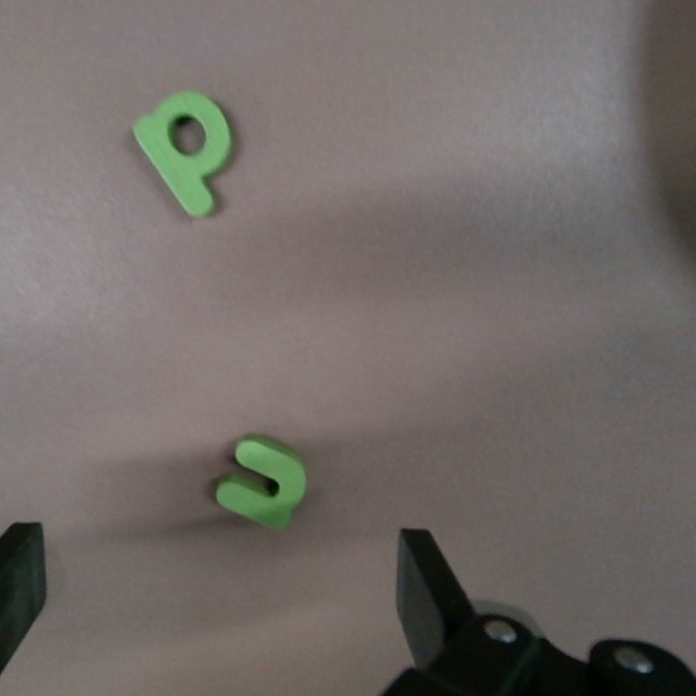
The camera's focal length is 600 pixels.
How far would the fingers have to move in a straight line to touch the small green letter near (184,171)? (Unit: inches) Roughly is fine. 4 in
